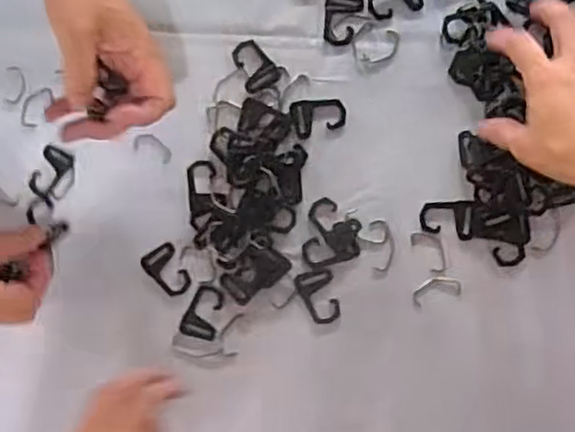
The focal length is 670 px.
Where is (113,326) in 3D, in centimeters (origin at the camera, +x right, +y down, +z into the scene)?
(-13.9, 8.9, 55.0)

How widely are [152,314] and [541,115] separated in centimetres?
33.0

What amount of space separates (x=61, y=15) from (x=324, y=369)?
0.310 metres

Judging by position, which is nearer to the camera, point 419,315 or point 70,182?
point 419,315

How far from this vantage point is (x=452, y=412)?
0.489 m

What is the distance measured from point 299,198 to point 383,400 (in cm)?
16.7

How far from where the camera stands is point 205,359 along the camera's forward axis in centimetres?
53.2

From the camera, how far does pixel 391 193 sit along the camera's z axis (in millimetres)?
512

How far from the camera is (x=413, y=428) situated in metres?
0.495

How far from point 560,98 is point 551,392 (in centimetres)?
22.1

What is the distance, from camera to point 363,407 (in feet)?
1.660

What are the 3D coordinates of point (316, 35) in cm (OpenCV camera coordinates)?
(2.3, -14.3, 53.3)

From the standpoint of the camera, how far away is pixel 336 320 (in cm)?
51.4

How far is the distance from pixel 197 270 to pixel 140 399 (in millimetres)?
120

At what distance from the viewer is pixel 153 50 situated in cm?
47.9

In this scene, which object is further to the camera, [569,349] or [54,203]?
[54,203]

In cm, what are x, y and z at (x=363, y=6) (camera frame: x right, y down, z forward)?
(6.0, -16.5, 52.6)

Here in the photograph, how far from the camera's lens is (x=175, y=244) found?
54.3 cm

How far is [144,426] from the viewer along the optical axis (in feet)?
1.462

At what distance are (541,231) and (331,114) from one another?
184mm

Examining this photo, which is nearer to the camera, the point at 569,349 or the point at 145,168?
the point at 569,349
